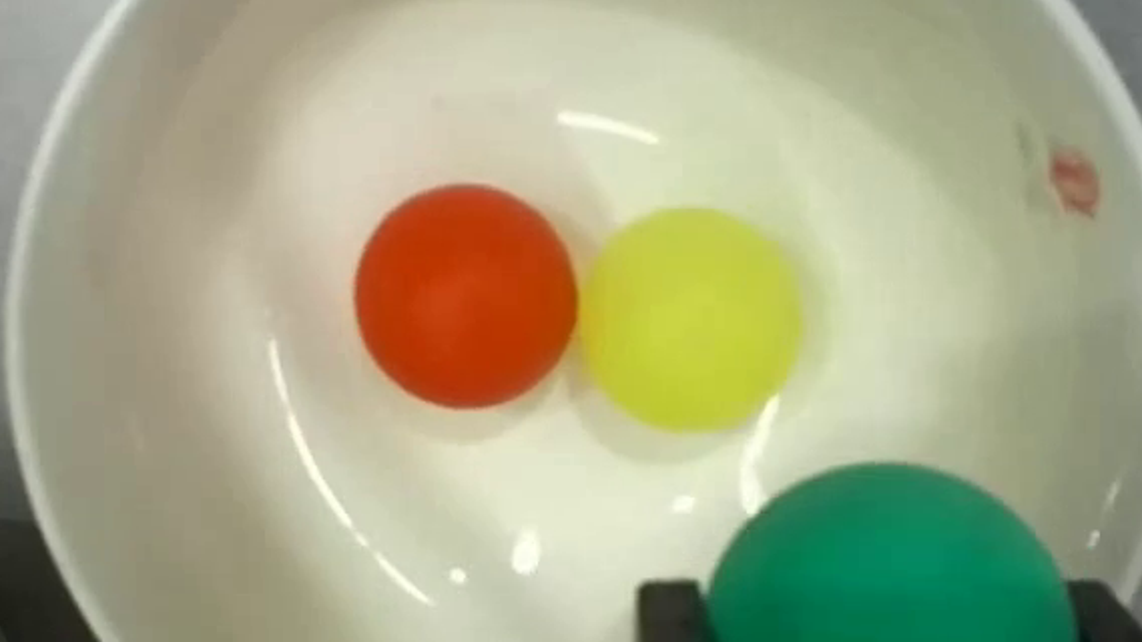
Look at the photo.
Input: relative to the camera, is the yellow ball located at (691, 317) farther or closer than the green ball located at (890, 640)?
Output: Farther.
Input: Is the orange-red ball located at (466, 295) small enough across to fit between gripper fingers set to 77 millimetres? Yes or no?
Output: Yes.
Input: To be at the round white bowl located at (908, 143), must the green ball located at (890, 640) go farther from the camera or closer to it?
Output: Farther.
